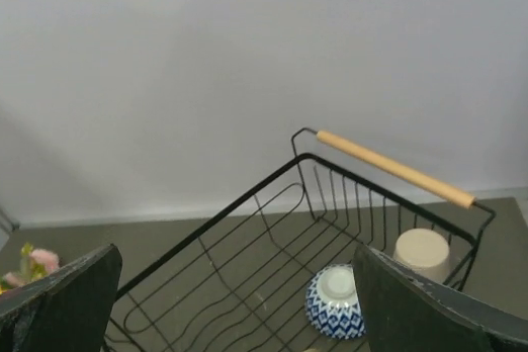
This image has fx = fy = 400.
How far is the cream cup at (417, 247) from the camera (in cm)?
47.0
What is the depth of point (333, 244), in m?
0.710
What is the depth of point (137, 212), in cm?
92.0
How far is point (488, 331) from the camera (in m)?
0.075
